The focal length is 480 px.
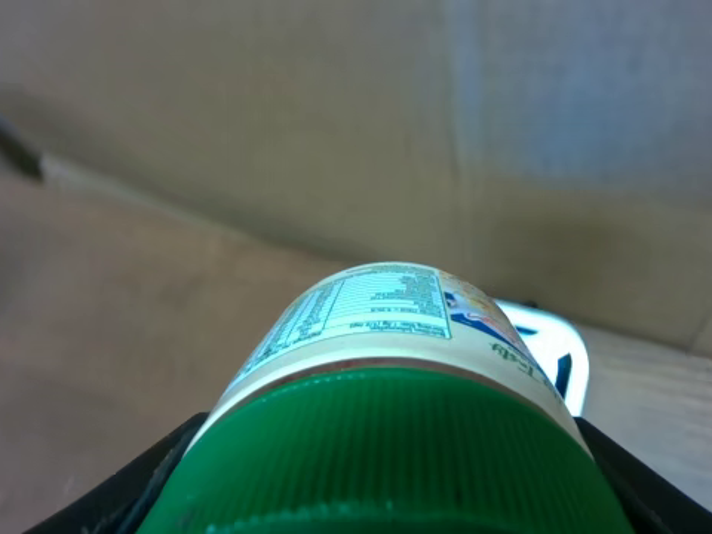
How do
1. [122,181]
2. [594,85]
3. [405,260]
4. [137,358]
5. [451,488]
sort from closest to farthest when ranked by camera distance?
[451,488] < [594,85] < [405,260] < [137,358] < [122,181]

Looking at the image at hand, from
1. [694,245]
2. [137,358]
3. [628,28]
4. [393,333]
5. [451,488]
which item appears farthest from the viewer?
[137,358]

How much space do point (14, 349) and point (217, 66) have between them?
0.328m

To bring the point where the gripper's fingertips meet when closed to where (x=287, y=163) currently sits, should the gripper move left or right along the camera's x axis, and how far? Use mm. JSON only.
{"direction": "left", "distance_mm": 55}

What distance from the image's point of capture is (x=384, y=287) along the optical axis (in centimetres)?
9.8

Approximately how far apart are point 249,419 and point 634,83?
0.184 meters

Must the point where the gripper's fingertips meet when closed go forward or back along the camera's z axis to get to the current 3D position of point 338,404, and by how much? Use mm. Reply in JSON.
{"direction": "back", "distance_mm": 30}

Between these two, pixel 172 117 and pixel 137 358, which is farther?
pixel 137 358

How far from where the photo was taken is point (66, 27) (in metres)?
0.338

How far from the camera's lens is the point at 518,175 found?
0.790 feet

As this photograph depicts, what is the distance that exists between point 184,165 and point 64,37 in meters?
0.117

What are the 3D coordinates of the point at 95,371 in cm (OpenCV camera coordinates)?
(-21.0, 8.5, 40.7)

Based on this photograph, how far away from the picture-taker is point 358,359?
7.3cm

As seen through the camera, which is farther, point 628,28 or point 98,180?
point 98,180

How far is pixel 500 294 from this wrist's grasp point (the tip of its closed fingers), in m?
0.261

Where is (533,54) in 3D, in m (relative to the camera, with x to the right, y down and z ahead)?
(0.071, -0.085, 0.185)

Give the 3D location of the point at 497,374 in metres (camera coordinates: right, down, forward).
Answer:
(0.022, 0.017, 0.073)

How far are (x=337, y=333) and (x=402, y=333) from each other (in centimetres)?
1.1

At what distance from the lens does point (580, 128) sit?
0.659 feet

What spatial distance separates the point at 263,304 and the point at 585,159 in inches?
10.70

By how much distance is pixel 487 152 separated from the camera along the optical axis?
9.38 inches

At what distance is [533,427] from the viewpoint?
6.5 centimetres

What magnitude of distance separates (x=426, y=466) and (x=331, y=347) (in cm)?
2.8

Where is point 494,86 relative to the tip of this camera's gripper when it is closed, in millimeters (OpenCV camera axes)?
(53, -114, 112)

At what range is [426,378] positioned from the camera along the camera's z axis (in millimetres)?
68

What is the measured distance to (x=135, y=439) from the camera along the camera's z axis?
14.18 inches

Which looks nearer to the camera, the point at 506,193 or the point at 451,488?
the point at 451,488
